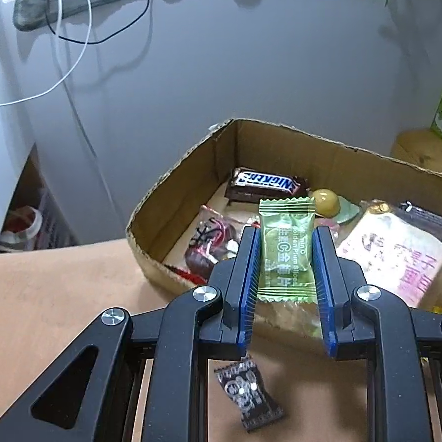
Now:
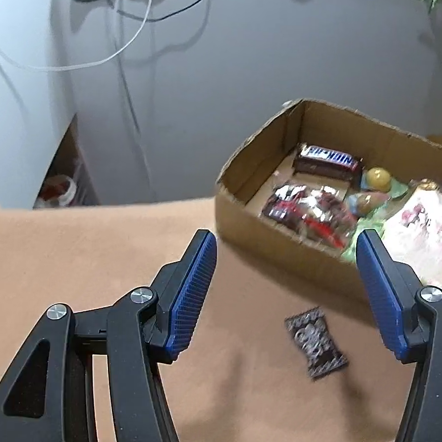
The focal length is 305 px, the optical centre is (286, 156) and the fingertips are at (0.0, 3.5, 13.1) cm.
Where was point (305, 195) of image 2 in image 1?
[235, 232]
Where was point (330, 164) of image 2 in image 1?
[267, 190]
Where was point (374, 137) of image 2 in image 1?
[316, 154]
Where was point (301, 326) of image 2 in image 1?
[231, 378]
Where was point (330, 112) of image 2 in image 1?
[264, 131]
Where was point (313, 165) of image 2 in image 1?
[248, 193]
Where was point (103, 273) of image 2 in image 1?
[45, 320]
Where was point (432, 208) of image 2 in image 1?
[386, 233]
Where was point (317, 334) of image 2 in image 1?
[248, 386]
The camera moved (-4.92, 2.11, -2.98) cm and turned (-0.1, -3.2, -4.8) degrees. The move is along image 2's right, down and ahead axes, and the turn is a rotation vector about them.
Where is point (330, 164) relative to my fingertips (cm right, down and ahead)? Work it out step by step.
In image 1: (267, 190)
Lens distortion: small
With the camera's turn undone = (267, 190) rotated by (0.1, 3.2, 4.8) degrees = (281, 188)
Parallax in x = 281 - 330 = -49 px
Pixels from centre = 281 - 286 = -5 px
Depth = (focal length * move right - pixels from centre * move ahead) / parallax = (305 * (-4.92) - (-5) * (-2.98)) / (-49) = (-1500.6 - 14.9) / (-49) = -1515.5 / (-49) = 30.9 cm
Right of the camera = (x - centre x) * depth / focal length = (330 - 286) * 30.9 / 305 = 4.5 cm
Down from the camera = (y - centre y) * depth / focal length = (164 - 156) * 30.9 / 305 = 0.8 cm
From the fingertips = (right, down, depth) - fingertips = (4.5, 0.8, 30.9) - (0.0, 3.5, 13.1) = (4.5, -2.7, 17.8) cm
If I closed now, would that point be between the fingertips? no
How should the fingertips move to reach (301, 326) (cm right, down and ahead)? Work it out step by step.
In image 1: (231, 378)
Lens distortion: too large to triangulate
Estimated depth ~ 19.0 cm
Right of the camera ~ 1.0 cm
Down from the camera ~ 11.9 cm
From the fingertips = (right, down, depth) - fingertips = (1.0, 11.9, 19.0) - (0.0, 3.5, 13.1) = (1.0, 8.4, 5.9) cm
If I closed now, would that point be between the fingertips? no
